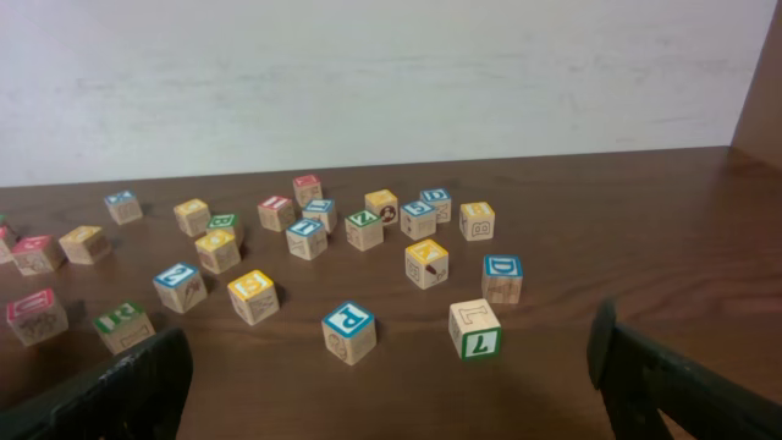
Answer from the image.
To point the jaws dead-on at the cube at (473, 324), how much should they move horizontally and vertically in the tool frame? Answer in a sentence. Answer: The alignment correction needed for the cube at (473, 324) in the tool frame is 6.2 cm to the right and 12.0 cm down.
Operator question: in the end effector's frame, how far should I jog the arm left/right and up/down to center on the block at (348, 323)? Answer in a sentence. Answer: Move the gripper 3.0 cm to the left and 12.3 cm down.
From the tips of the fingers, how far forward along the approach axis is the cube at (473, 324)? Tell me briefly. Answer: Still 16.1 cm.
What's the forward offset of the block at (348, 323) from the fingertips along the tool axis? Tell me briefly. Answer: The block at (348, 323): 16.4 cm.
